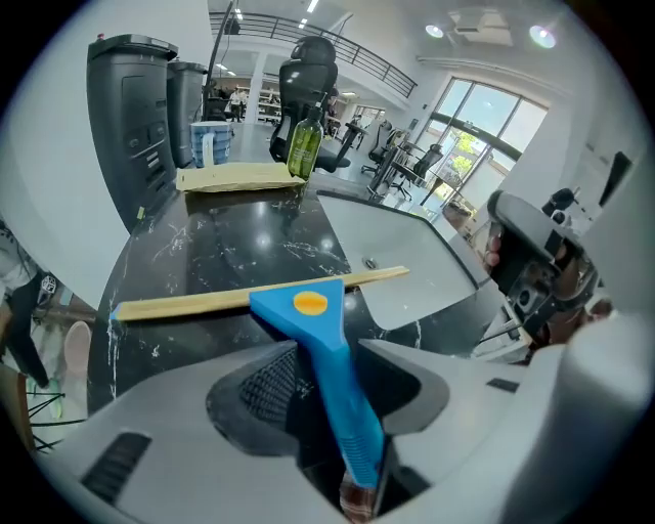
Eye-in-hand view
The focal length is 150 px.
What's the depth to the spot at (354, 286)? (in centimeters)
18.0cm or so.
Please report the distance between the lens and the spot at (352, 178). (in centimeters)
244.4cm from the camera.
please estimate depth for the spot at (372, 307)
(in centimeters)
It's about 17.4cm away.
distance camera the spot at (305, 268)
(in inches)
Estimated at 6.8in.
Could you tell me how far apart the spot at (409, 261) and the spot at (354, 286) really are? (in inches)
That's roughly 6.5in.
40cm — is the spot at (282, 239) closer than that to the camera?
Yep.
